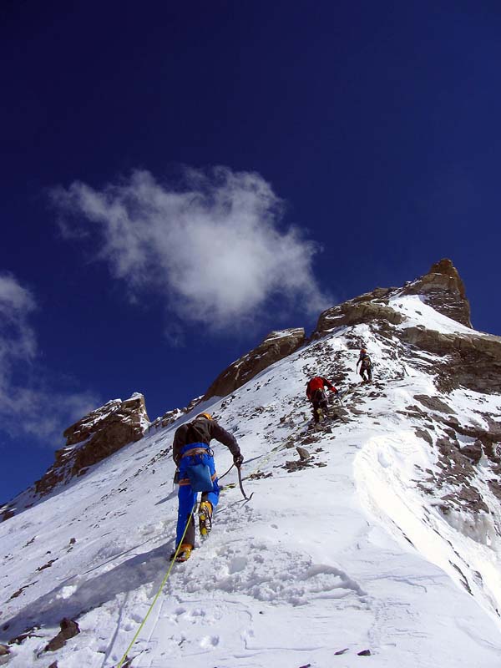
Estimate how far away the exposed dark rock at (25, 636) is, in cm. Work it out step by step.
Edge pixels: (7, 643), (39, 629)
Actual size ≈ 37.2 cm
Apparent size = √((39 - 7)² + (643 - 629)²) = 35 px
Focal length ≈ 410 px
Distance = focal length · actual size / apparent size = 410 · 37.2 / 35 = 435.8 cm
